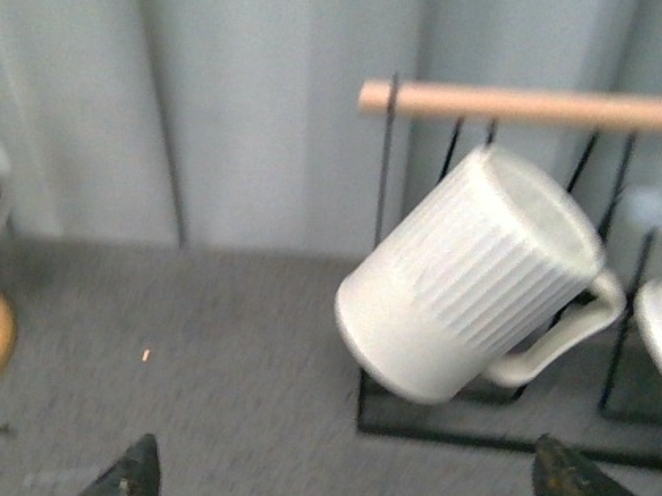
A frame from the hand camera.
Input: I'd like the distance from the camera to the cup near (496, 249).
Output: 24.5 cm
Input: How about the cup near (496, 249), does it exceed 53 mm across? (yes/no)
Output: yes
